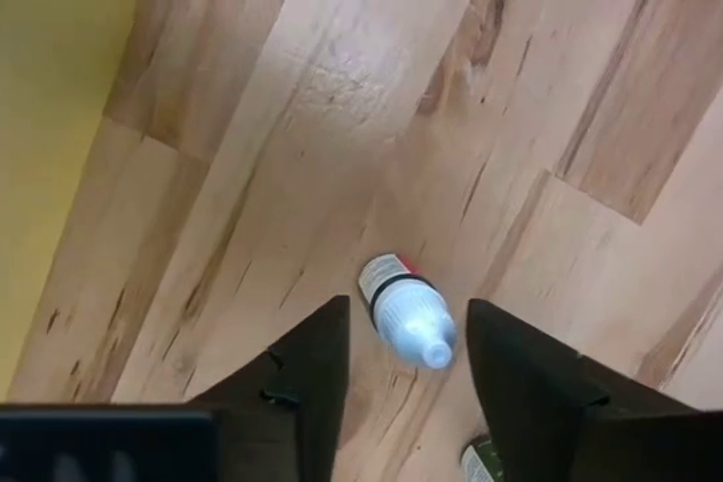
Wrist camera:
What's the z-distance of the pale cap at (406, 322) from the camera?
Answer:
about 95 millimeters
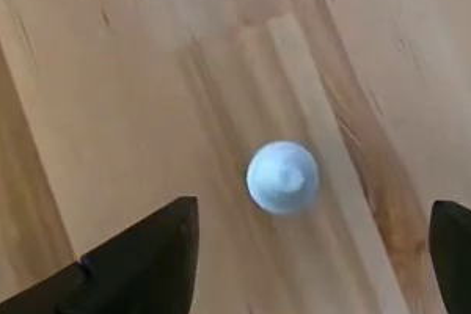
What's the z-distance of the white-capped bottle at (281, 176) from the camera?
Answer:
about 112 millimeters
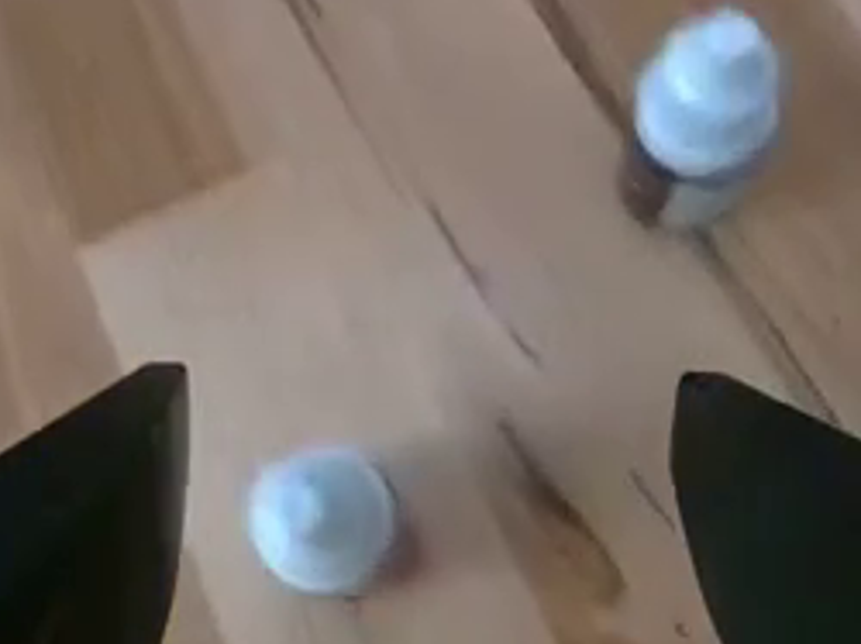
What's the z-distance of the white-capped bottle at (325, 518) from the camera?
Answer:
about 127 millimeters
